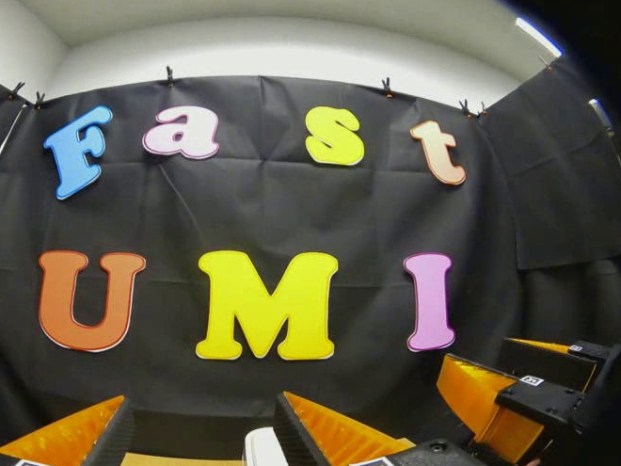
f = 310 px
> What distance separates point [159, 222] from the camera? Reply in plain English.
56.8 cm.
> Say how far point [292, 349] is from point [56, 384]. Reply in plain English.
~55.8 cm
> Let me know the depth of point [257, 364]. Reply in plain English.
I'd say 54.3 cm.
> Please tell me the depth of point [302, 145] as seen from the camera. Reply in plain English.
Around 69.7 cm.
> Give me the range from the camera to point [216, 164]. Reply in plain English.
Roughly 62.7 cm.
> Can you tell how far point [292, 349] is from the camera? Reply in plain English.
About 56.4 cm.
> Depth estimate for point [421, 265], please. Reply in plain English.
About 67.6 cm from the camera.
